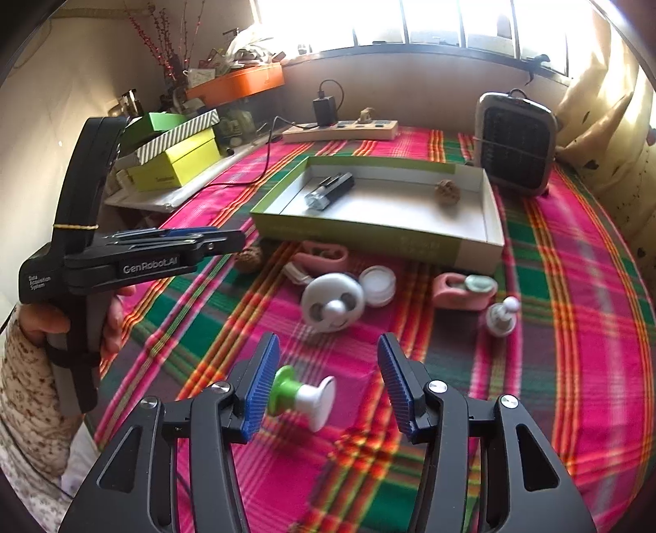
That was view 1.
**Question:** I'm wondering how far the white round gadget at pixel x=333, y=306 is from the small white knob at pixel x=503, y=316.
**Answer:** Roughly 12.0 centimeters

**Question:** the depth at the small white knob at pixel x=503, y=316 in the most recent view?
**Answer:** Roughly 14.1 centimeters

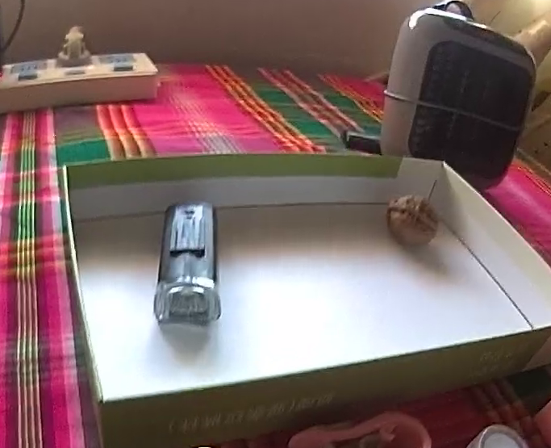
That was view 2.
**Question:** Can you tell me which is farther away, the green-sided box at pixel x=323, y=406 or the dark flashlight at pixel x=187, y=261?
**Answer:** The dark flashlight

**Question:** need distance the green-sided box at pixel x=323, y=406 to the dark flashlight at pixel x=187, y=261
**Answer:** Roughly 8.2 centimeters

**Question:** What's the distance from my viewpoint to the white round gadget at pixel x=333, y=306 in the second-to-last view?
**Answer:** Roughly 16.9 centimeters

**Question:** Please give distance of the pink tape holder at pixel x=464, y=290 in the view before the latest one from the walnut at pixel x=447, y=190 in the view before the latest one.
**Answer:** Roughly 13.8 centimeters

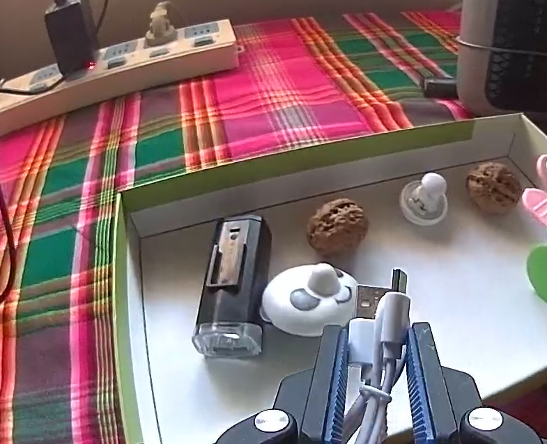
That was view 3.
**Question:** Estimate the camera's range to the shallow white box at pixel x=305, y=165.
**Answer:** Roughly 22.4 centimeters

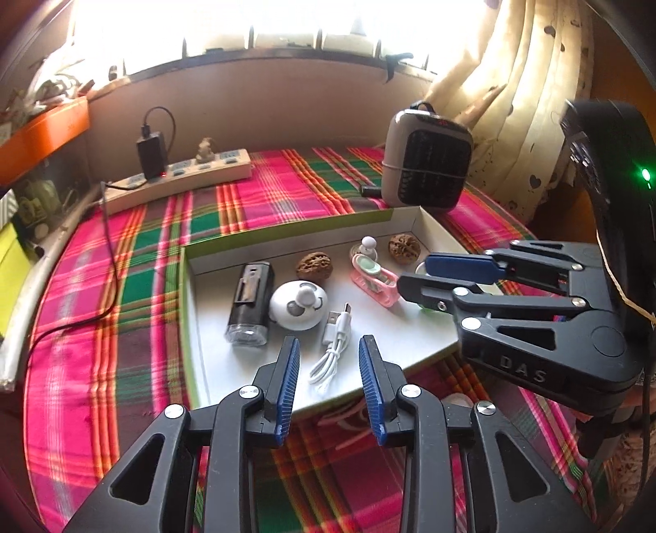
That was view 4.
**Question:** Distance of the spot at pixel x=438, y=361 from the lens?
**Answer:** Roughly 17.3 centimeters

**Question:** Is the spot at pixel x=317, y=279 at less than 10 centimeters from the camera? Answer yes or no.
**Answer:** No

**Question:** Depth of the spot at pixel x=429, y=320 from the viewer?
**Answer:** Roughly 19.8 centimeters

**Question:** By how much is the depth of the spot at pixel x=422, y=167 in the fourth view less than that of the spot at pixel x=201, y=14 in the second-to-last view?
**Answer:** 23.7 centimeters

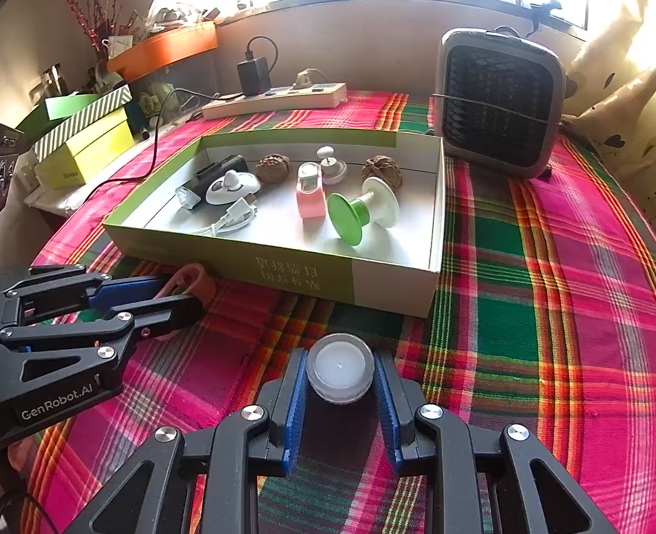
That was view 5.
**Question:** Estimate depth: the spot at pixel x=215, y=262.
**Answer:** Roughly 15.9 centimeters

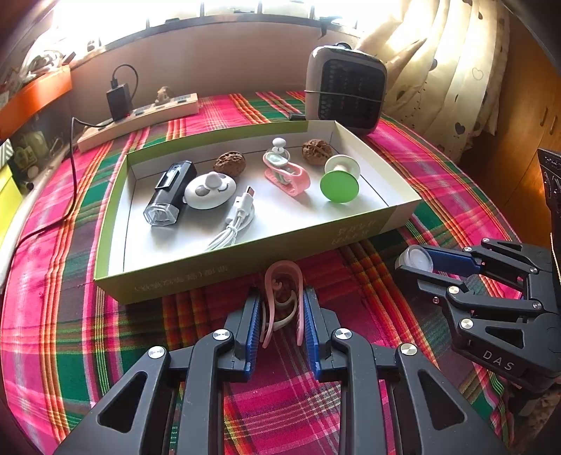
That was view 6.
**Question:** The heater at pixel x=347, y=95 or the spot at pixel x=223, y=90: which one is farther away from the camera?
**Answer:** The spot at pixel x=223, y=90

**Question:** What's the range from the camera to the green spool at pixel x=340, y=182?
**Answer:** Roughly 17.0 centimeters

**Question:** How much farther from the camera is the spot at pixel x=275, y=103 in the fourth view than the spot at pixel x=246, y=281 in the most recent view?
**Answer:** 28.7 centimeters

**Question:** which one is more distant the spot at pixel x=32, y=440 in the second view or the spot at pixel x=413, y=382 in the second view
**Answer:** The spot at pixel x=413, y=382 in the second view

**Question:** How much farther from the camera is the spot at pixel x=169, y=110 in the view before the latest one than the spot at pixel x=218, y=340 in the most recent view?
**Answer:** 43.9 centimeters

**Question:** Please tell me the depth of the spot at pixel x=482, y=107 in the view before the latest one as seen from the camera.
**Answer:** Roughly 19.5 centimeters

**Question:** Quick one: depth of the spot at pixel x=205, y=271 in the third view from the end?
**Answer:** Roughly 20.6 centimeters

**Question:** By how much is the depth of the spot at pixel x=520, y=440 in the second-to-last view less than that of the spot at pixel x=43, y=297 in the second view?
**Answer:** 14.7 centimeters

